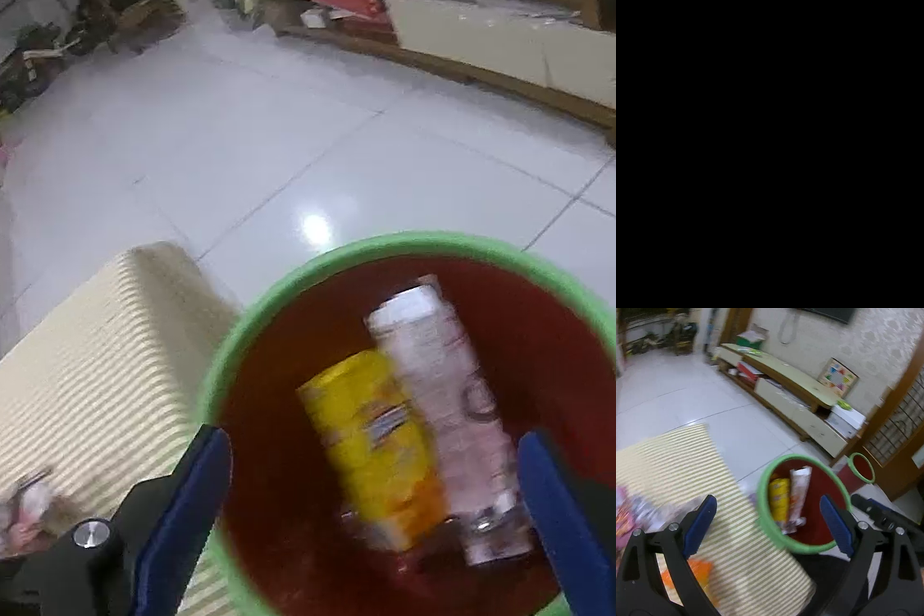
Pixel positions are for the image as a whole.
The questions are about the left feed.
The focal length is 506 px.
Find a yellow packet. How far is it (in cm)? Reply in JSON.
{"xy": [373, 445], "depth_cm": 31.8}
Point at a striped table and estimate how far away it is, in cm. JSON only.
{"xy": [94, 363], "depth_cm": 37.4}
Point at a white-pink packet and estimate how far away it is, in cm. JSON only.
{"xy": [455, 396], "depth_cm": 31.1}
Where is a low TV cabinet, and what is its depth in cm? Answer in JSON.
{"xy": [537, 2], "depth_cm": 84.4}
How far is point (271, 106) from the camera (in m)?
1.44
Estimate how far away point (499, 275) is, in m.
0.29
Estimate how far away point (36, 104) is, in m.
2.96
